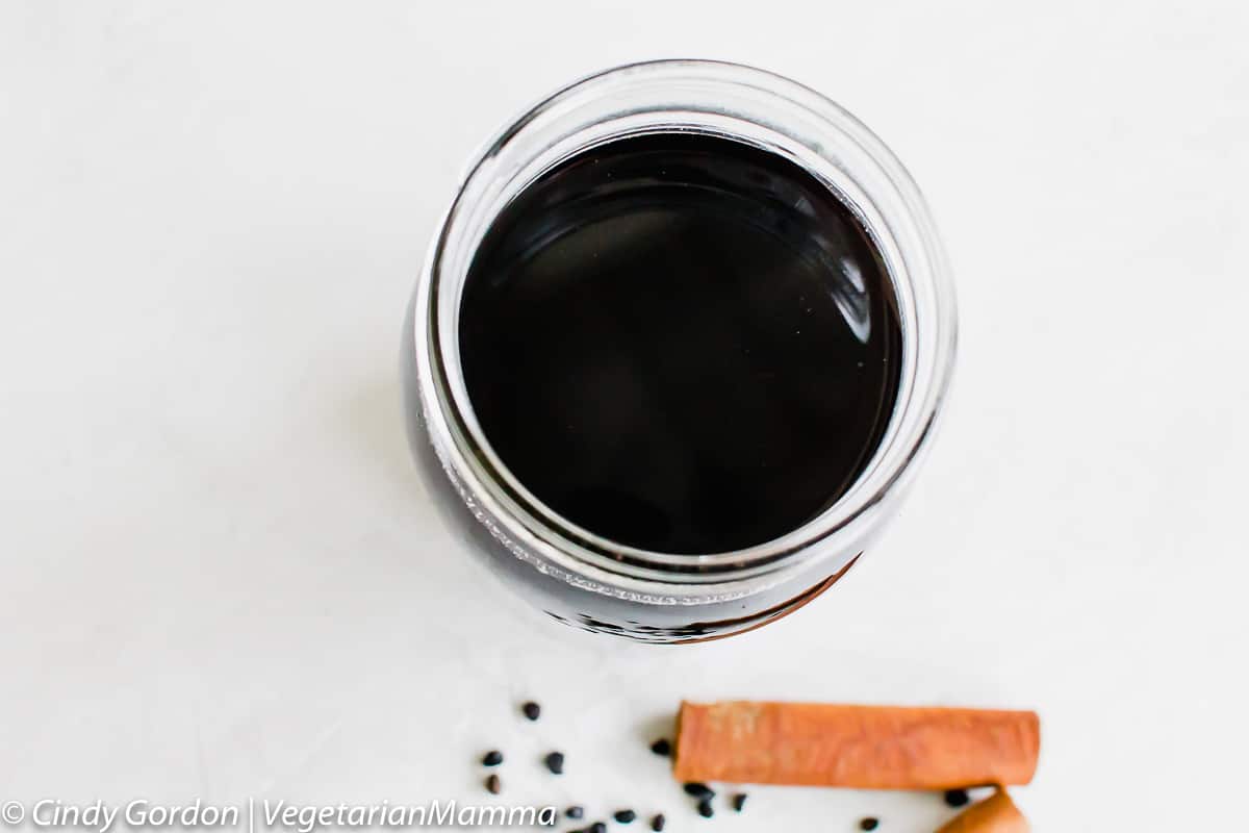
Measure how much further back point (592,50) is relative to the dark liquid in jar at (681,343). Measure in millimeters. Leave out the unit.
Answer:
90
What depth does the camera see the glass jar at (582,555) at? Measure in millimeters. Leave out the unit.
Answer:
329
For this image, determine the depth of point (985,635). Measure in millimeters. Leave out the unit.
Answer:
447
For this image, determine the depth of the cinnamon stick at (856,746). Measure in millimeters. Leave out the unit.
Answer:
434
Give me the range from the camera to point (124,70). Measure in millimeters. Leave out the unit.
Answer:
439
how far away is point (1217,585) from the camera in this shot
Measure in millimeters. Leave out the unit.
Answer:
460
